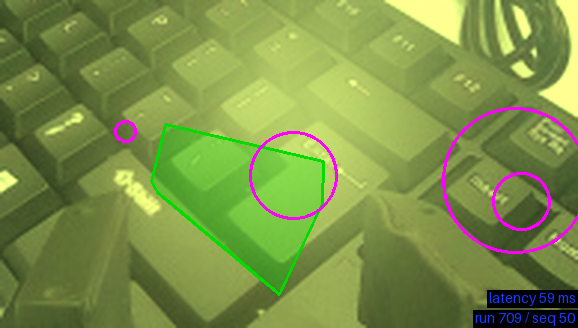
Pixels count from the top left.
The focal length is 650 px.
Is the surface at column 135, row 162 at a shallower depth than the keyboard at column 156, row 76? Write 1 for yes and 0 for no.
1

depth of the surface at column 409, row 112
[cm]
15.7 cm

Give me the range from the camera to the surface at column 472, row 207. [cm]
14.1 cm

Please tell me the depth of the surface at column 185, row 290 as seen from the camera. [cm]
12.5 cm

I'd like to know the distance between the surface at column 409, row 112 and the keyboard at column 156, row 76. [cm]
6.3 cm

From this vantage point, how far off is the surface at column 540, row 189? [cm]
15.0 cm

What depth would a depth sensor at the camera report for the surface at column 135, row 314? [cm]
12.1 cm

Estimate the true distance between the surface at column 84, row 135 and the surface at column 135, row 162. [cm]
1.5 cm

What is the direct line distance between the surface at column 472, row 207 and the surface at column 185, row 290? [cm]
6.1 cm

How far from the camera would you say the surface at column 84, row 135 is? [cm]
14.6 cm

